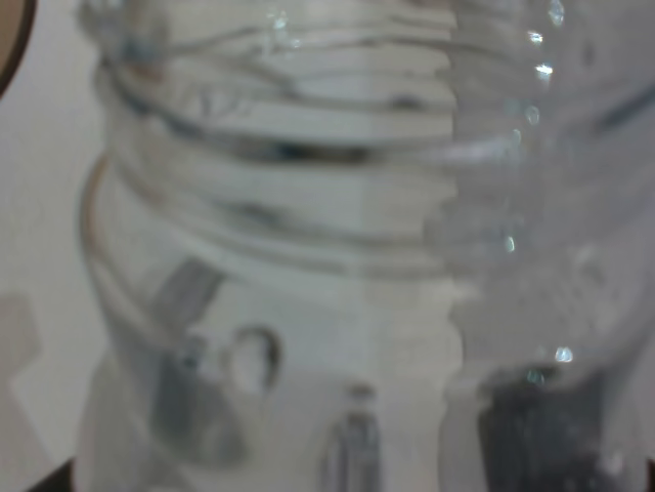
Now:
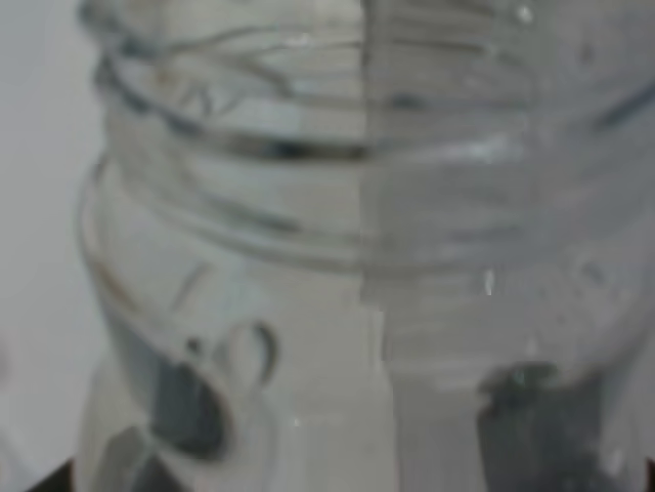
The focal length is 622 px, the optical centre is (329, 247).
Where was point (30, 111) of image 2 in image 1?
out of view
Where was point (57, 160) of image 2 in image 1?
out of view
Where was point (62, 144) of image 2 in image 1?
out of view
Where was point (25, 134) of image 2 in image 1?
out of view
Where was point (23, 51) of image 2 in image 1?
out of view
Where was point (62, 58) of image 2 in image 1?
out of view
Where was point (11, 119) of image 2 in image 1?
out of view
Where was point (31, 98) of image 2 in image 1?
out of view
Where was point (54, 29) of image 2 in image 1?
out of view
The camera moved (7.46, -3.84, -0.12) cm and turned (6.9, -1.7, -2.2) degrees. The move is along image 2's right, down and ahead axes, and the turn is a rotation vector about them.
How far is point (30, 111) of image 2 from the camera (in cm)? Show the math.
In image 1: out of view, so can't triangulate
Estimated depth ≈ 25.7 cm
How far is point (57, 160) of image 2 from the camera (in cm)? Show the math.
In image 1: out of view, so can't triangulate
Estimated depth ≈ 25.8 cm
